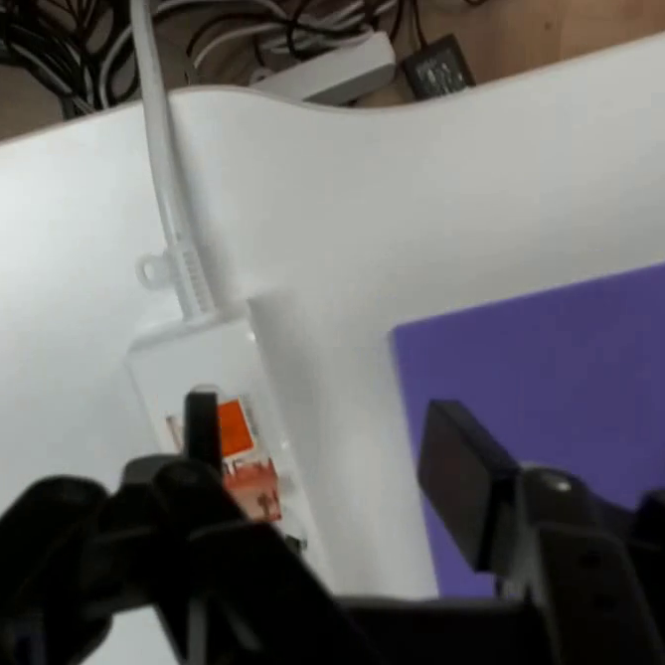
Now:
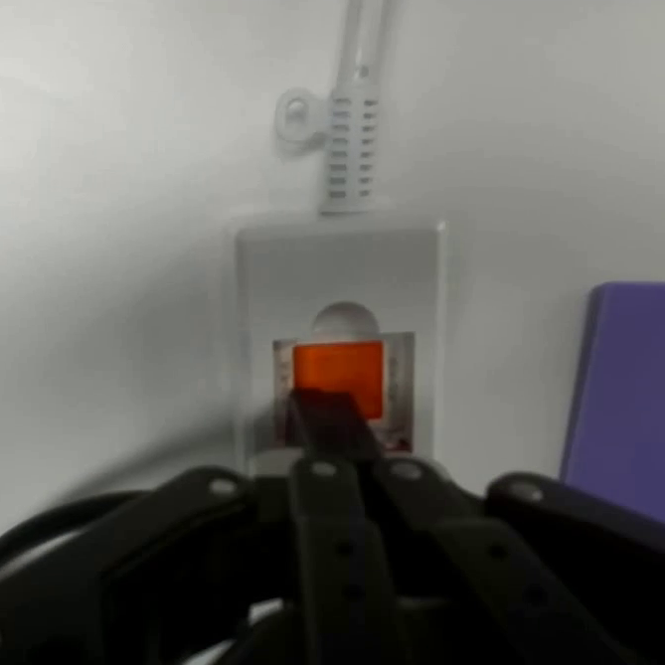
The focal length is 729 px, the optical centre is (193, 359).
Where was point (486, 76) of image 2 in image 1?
[264, 215]
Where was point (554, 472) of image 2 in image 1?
[403, 460]
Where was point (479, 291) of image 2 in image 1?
[306, 351]
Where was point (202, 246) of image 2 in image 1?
[113, 366]
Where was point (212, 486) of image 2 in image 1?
on the gripper
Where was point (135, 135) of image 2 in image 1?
[52, 310]
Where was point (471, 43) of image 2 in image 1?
[247, 198]
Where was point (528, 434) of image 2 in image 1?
[374, 438]
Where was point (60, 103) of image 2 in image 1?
[2, 303]
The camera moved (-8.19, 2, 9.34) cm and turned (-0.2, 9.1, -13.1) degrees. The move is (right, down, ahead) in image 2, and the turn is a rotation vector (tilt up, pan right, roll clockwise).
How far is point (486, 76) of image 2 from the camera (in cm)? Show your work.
In image 1: (264, 215)
Lens distortion: small
Corrected for the turn = (264, 215) rotated by (0.2, -9.1, 13.1) degrees = (180, 220)
Shift in x = 180 − 486 = -306 px
Pixels from centre = 180 − 193 = -13 px
Depth = (focal length × move right − pixels from centre × move ahead) / shift = (729 × (-8.19) − (-13) × 9.34) / (-306) = (-5970.51 − (-121.42)) / (-306) = -5849.09 / (-306) = 19.1 cm
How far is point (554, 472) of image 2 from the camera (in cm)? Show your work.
In image 1: (403, 460)
Lens distortion: small
Corrected for the turn = (403, 460) rotated by (0.2, -9.1, 13.1) degrees = (256, 485)
Shift in x = 256 − 554 = -298 px
Pixels from centre = 256 − 193 = 63 px
Depth = (focal length × move right − pixels from centre × move ahead) / shift = (729 × (-8.19) − 63 × 9.34) / (-298) = (-5970.51 − 588.42) / (-298) = -6558.93 / (-298) = 22.0 cm
